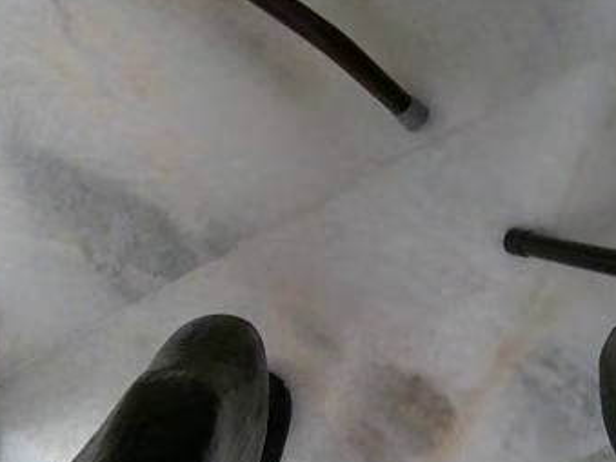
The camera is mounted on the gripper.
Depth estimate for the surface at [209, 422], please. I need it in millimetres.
About 69 millimetres
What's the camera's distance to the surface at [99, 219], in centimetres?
About 66.4 centimetres
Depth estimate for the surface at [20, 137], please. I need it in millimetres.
About 672 millimetres
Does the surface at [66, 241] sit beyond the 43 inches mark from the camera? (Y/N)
N
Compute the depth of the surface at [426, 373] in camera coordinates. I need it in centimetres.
About 64.7 centimetres
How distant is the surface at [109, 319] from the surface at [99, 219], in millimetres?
About 90 millimetres
